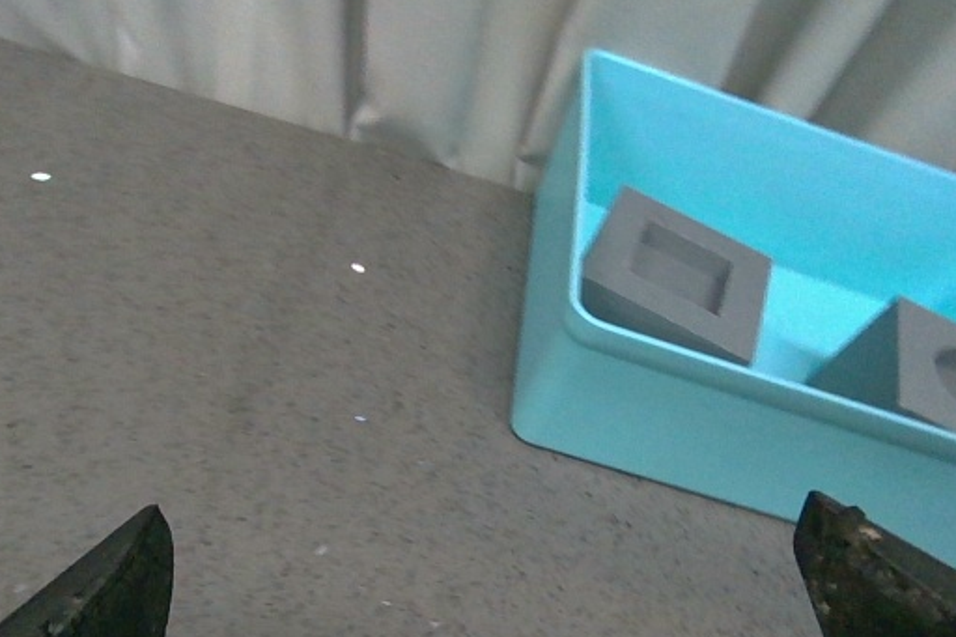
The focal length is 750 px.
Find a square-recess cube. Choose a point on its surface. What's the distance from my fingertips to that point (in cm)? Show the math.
Where the fingertips would meet: at (479, 527), depth ≈ 10.2 cm
Square-recess cube: at (669, 277), depth ≈ 37.1 cm
Ahead = object depth − fingertip depth = 37.1 − 10.2 = 26.9 cm
Right of the fingertips ≈ 12.2 cm
Down from the fingertips ≈ -7.5 cm
Total distance = √(ahead² + right² + down²) = √(26.9² + 12.2² + (-7.5)²) = 30.5 cm
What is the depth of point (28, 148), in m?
0.436
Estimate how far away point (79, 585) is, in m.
0.081
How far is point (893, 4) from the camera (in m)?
0.434
